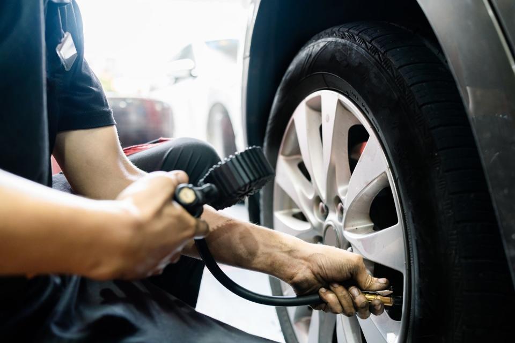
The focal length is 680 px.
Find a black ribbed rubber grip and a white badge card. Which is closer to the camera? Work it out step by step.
Black ribbed rubber grip: at (238, 176), depth ≈ 82.1 cm
White badge card: at (66, 51), depth ≈ 97.8 cm
Compare the depths: 82.1 < 97.8
Closer to the camera: black ribbed rubber grip
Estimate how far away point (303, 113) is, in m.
1.26
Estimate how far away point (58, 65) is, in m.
0.97
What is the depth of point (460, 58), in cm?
83.4
